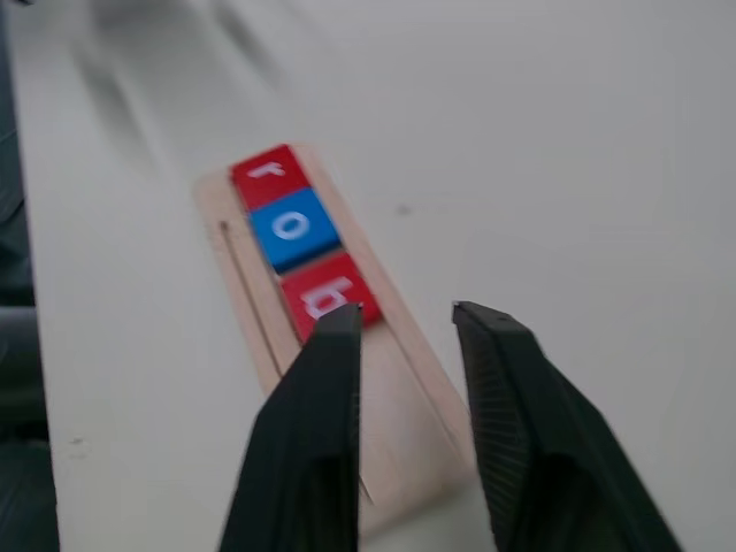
Relative to the camera, point column 243, row 299 sits at a depth of 8 inches.
Relative to the camera, point column 235, row 369 sits at a depth of 7 inches.
Comparing point column 405, row 430 and point column 278, row 267, the more distant object is point column 278, row 267.
